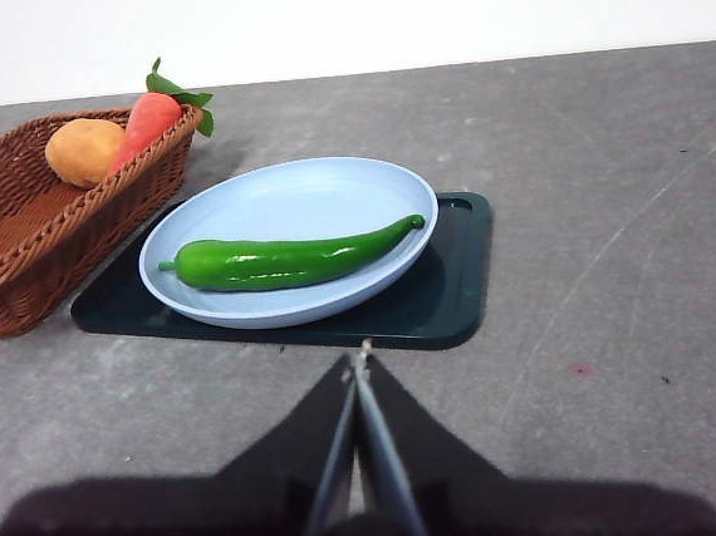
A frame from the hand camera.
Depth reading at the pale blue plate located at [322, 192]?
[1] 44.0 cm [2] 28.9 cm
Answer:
[1]
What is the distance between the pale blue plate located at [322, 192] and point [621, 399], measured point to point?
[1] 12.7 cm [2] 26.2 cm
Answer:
[2]
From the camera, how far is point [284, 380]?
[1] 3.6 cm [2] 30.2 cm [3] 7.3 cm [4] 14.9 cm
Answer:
[2]
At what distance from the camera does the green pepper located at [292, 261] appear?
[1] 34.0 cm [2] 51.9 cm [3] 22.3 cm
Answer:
[1]
